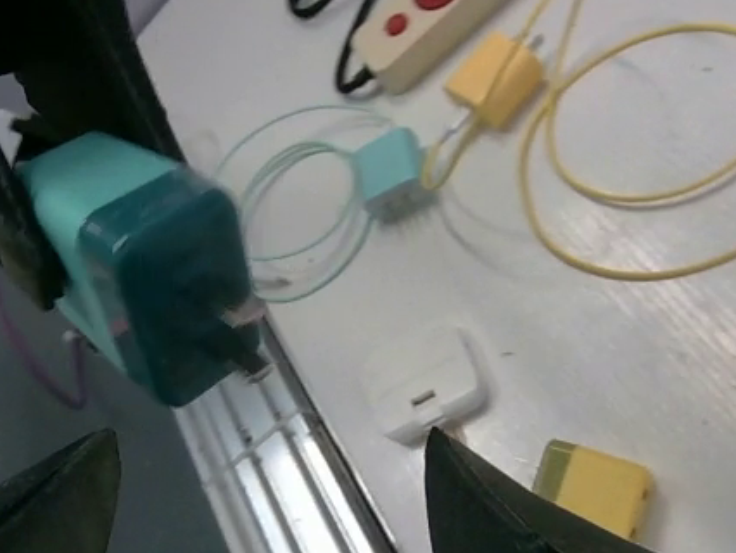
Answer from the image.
Query: Camera-to-plug near 151,286 range? Answer in m.
Result: about 0.114 m
Query: Would you say the plug near 151,286 is left or right of the gripper?
Result: left
